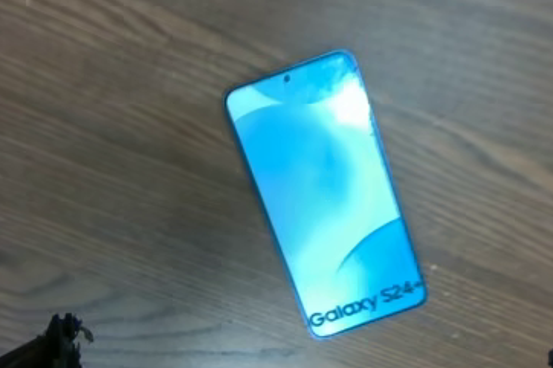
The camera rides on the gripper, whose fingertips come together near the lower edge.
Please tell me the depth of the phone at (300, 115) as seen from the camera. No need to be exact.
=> Approx. 11 inches
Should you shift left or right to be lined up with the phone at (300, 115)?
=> Left
